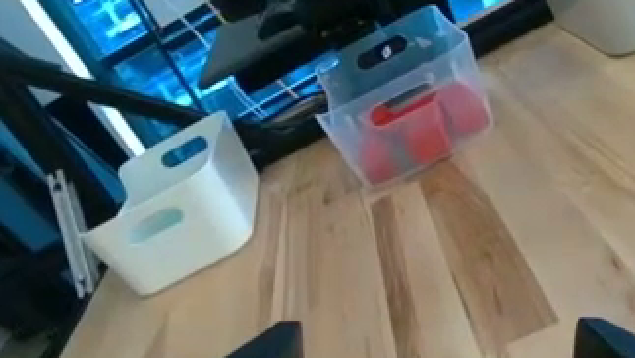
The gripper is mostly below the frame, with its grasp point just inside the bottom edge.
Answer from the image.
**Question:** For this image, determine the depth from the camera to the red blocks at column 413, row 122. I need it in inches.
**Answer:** It's roughly 20.3 in from the lens.

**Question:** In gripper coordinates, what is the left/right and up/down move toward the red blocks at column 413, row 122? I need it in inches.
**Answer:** It's 0.4 in right and 1.6 in down.

